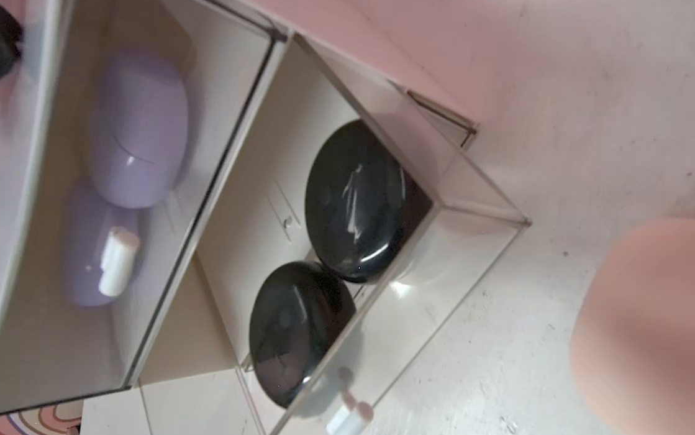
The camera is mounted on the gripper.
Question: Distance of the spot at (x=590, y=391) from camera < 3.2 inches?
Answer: nope

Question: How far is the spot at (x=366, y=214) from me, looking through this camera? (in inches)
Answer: 5.1 inches

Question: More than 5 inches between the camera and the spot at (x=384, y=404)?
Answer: yep

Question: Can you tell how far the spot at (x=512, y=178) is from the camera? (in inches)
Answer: 6.5 inches

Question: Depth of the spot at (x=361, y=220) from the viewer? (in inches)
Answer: 5.1 inches

